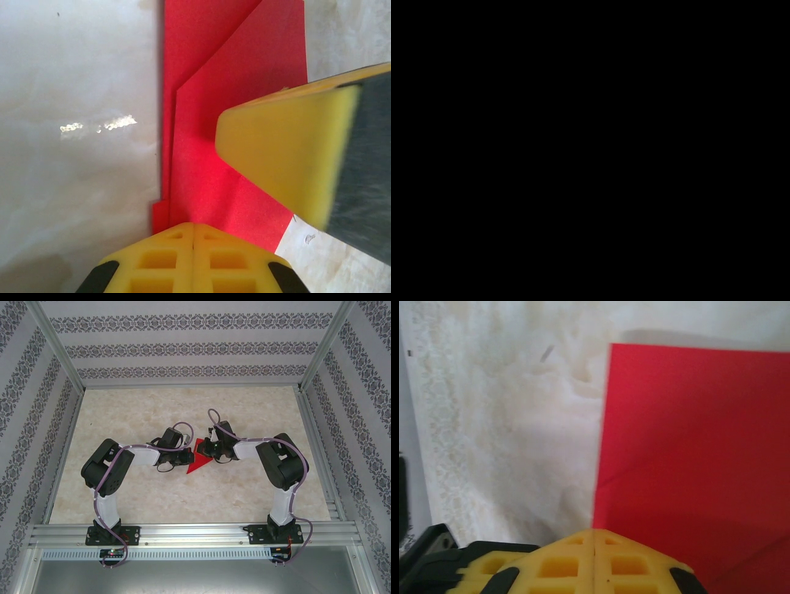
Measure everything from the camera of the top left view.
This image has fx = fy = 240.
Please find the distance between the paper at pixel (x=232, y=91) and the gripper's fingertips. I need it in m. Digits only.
0.061
